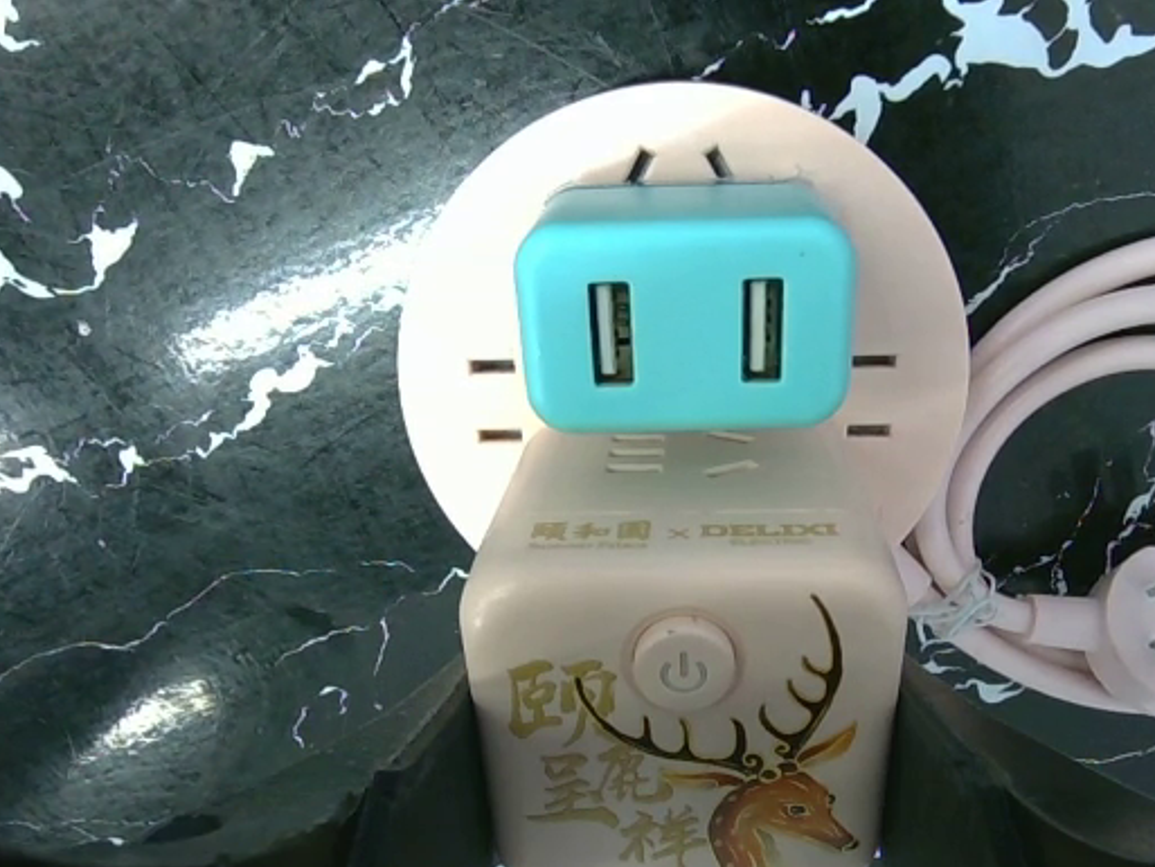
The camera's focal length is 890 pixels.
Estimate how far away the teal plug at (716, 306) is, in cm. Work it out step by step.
True span ≈ 4.1 cm
Edges: (519, 312), (855, 303)
Apparent span = sqrt((855 - 519)^2 + (312 - 303)^2) = 336 px
Distance = focal length * true span / apparent span = 890 * 4.1 / 336 = 10.9 cm
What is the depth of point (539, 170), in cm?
14.0
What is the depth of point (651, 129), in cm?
13.9
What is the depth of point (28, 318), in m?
0.177
